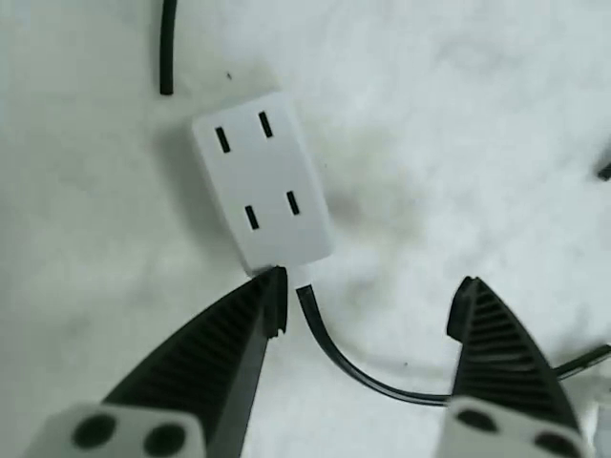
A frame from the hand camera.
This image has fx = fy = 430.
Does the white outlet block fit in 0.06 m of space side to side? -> Yes
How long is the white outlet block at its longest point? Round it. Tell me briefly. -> 0.04 m or so.
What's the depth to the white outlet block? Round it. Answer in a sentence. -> The camera is 0.12 m from the white outlet block.
